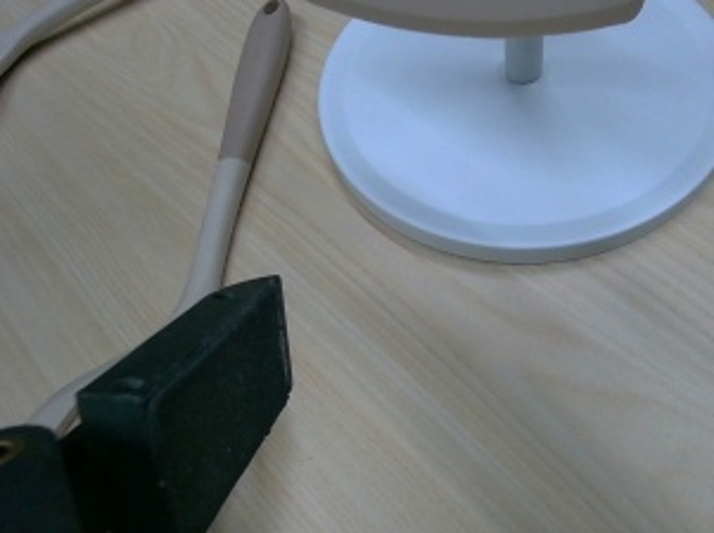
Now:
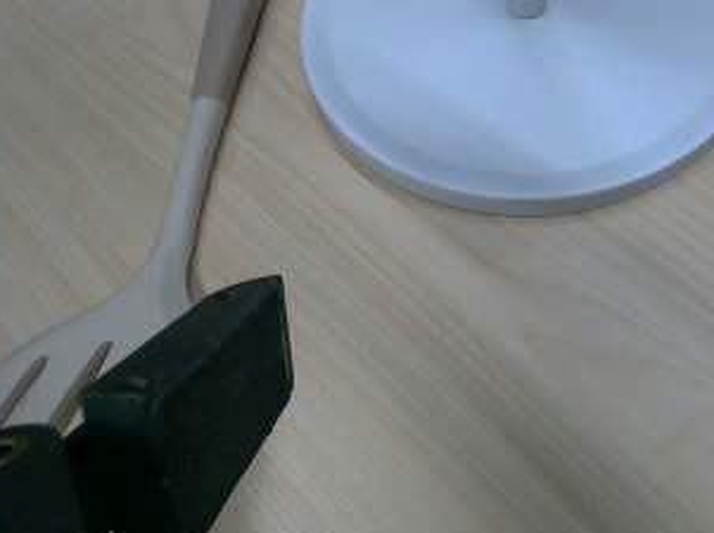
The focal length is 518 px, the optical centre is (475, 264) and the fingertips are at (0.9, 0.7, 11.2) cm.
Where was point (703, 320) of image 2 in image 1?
[692, 359]
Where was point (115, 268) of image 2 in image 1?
[145, 315]
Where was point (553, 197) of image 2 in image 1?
[551, 246]
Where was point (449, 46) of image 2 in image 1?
[453, 109]
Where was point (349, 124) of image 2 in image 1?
[362, 180]
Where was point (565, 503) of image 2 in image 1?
out of view
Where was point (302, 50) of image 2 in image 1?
[319, 113]
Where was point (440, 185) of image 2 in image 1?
[445, 236]
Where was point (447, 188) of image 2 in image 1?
[451, 238]
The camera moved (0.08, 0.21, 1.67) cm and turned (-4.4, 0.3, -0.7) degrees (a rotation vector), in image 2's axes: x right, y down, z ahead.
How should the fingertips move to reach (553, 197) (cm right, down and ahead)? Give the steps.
Match in image 1: (551, 246)
Lens distortion: small
Without the rotation = (551, 246) rotated by (4.4, -0.3, 0.7) degrees = (549, 207)
Parallax in y = 207 - 197 = 10 px
Pixels from centre = 207 - 264 = -57 px
Depth = (focal length · move down - pixels from centre · move ahead) / parallax = (518 · 0.21 - (-57) · 1.67) / 10 = (108.78 - (-95.19)) / 10 = 203.97 / 10 = 20.4 cm
Right of the camera = (x - centre x) · depth / focal length = (553 - 475) · 20.4 / 518 = 3.1 cm
Down from the camera = (y - centre y) · depth / focal length = (197 - 264) · 20.4 / 518 = -2.6 cm
From the fingertips = (right, down, depth) - fingertips = (3.1, -2.6, 20.4) - (0.9, 0.7, 11.2) = (2.2, -3.3, 9.2) cm
If I closed now, would that point be between the fingertips? no
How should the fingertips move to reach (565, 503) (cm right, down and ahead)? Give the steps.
Match in image 1: out of view, so can't triangulate
Estimated depth ≈ 16.5 cm
Right of the camera = (x - centre x) · depth / focal length = (565 - 475) · 16.5 / 518 = 2.9 cm
Down from the camera = (y - centre y) · depth / focal length = (503 - 264) · 16.5 / 518 = 7.6 cm
From the fingertips = (right, down, depth) - fingertips = (2.9, 7.6, 16.5) - (0.9, 0.7, 11.2) = (2.0, 6.9, 5.3) cm
If I closed now, would that point be between the fingertips? no
